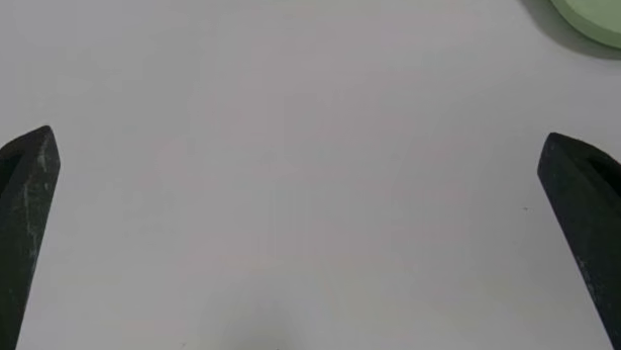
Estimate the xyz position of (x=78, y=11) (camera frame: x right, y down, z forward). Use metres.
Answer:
(-0.120, -0.084, 0.325)

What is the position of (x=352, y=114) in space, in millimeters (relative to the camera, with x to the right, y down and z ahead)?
(17, -26, 283)

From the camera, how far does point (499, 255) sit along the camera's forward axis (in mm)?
244

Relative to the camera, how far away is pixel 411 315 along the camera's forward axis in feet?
0.76

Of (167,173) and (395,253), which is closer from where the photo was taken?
(395,253)

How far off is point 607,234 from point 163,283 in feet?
0.56

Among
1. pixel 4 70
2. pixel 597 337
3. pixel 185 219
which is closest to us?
pixel 597 337

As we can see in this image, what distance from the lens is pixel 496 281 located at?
23.9 centimetres

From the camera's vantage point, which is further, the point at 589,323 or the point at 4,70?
the point at 4,70

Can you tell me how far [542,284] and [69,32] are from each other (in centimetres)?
24.4

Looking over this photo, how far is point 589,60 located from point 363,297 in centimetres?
15.4

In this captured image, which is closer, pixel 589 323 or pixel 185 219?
pixel 589 323

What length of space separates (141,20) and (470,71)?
0.16 metres

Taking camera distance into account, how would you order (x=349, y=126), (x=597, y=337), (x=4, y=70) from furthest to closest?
(x=4, y=70), (x=349, y=126), (x=597, y=337)

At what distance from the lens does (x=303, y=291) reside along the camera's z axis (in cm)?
23.7

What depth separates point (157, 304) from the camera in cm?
23.4

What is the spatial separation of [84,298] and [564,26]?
0.24 meters

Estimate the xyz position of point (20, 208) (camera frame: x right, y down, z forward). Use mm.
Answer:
(-46, 5, 98)

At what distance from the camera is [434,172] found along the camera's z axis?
0.27 m

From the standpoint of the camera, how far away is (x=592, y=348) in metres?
0.23

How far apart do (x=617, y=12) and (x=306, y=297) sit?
0.20 meters

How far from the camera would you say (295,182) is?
0.865 ft

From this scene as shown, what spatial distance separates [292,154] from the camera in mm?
272
